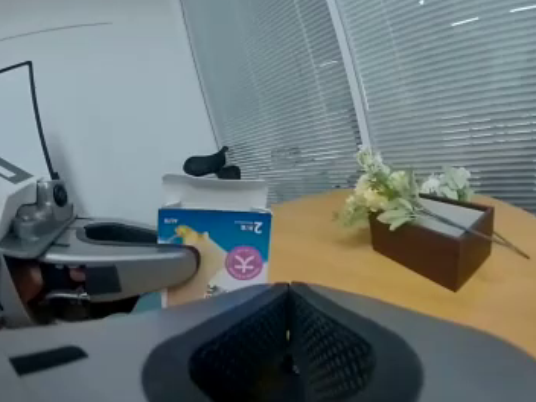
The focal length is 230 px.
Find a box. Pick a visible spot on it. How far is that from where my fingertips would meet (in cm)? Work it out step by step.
Where the fingertips would meet: pixel (272, 278), depth ~ 10.7 cm
Box: pixel (224, 218), depth ~ 16.6 cm
Ahead = object depth - fingertip depth = 16.6 - 10.7 = 5.9 cm
Right of the fingertips ~ -3.9 cm
Down from the fingertips ~ -1.7 cm
Straight-line distance = sqrt(ahead**2 + right**2 + down**2) = sqrt(5.9**2 + (-3.9)**2 + (-1.7)**2) = 7.3 cm
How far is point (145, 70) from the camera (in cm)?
134.8
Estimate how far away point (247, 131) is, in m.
1.313
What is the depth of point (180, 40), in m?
1.443
